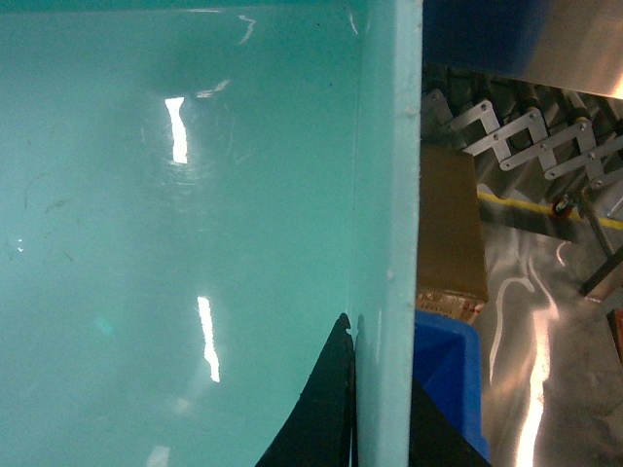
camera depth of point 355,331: 99 mm.
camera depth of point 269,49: 156 mm.
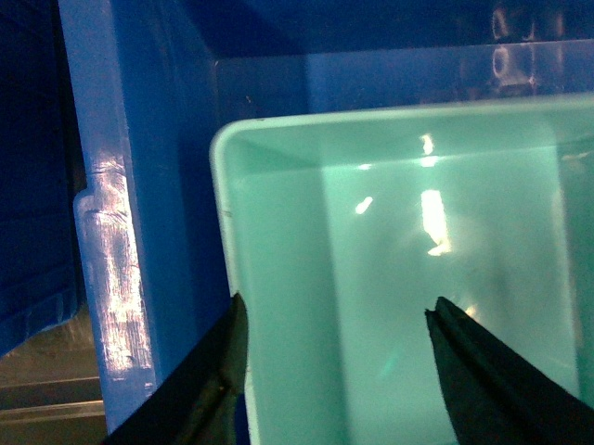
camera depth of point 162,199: 165 mm.
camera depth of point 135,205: 145 mm.
